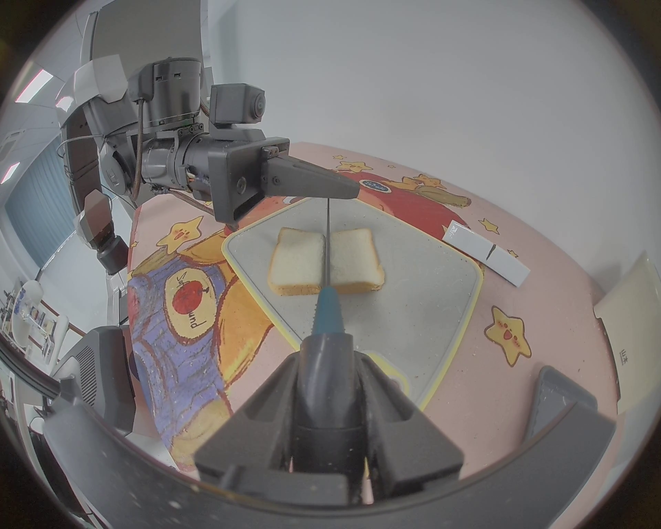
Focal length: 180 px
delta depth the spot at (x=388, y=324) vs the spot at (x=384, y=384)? approx. 7.8 centimeters
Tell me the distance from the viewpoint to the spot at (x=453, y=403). approx. 9.4 centimeters
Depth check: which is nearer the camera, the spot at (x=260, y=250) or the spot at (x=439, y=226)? the spot at (x=260, y=250)
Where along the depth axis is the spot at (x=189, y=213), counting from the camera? approx. 26.7 centimeters
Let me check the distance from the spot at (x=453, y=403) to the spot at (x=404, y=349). approx. 6.0 centimeters
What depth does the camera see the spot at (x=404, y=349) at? approx. 12.4 centimeters
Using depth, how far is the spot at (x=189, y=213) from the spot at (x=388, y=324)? approx. 36.0 centimeters
